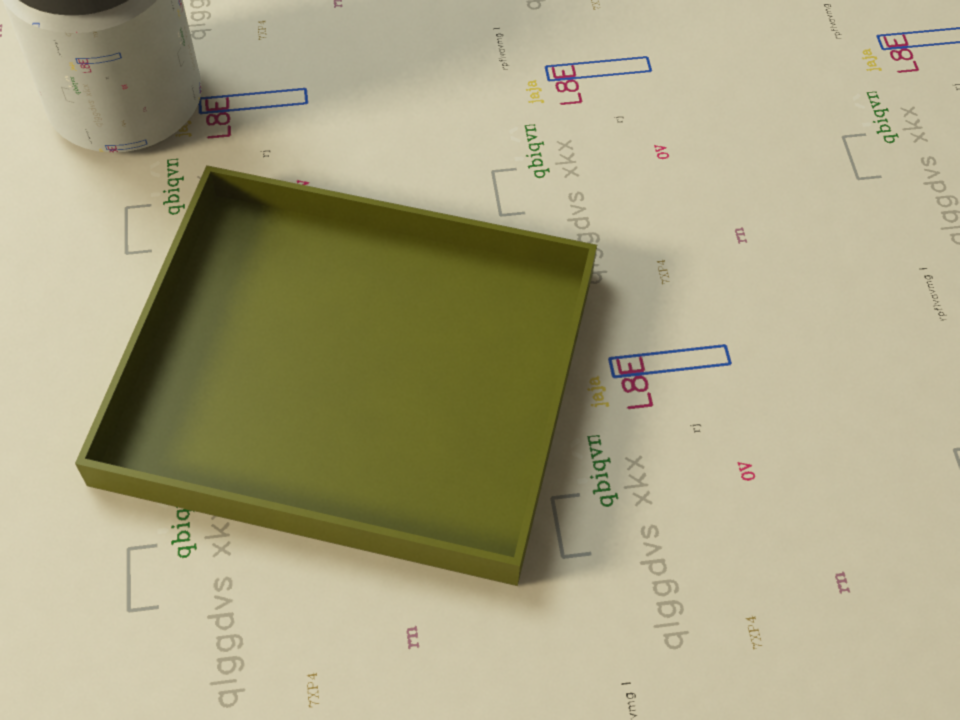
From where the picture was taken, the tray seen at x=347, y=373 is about 573 millimeters away.
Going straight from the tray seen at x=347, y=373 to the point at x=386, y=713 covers 145 millimeters.
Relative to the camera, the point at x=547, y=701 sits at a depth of 505 millimeters.
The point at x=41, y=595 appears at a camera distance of 524 millimeters.
